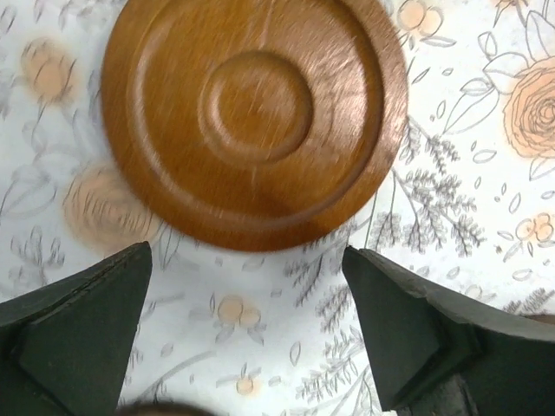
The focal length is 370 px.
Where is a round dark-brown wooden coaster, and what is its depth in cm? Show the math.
Location: (255, 86)
Opposite edges: (106, 125), (403, 125)
Span in pixels = 403 − 106 = 297 px
Actual span ≈ 10.9 cm
Distance = focal length × actual span ÷ span in pixels = 370 × 10.9 ÷ 297 = 13.6 cm
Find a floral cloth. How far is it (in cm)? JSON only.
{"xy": [492, 214], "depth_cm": 16.3}
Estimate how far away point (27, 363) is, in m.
0.070
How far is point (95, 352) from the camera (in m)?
0.100
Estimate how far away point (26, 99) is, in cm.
13.5
